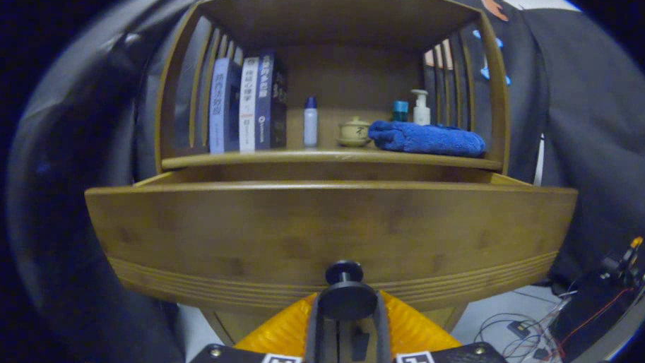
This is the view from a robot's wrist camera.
Q1. Distance of the spot at pixel (382, 193) from the lens?
A1. 5.5 inches

Q2. Is the spot at pixel (369, 143) nearer the camera than the spot at pixel (321, 260) is?
A2. No

Q3. camera to the spot at pixel (364, 109) distance pls
A3. 24.3 inches

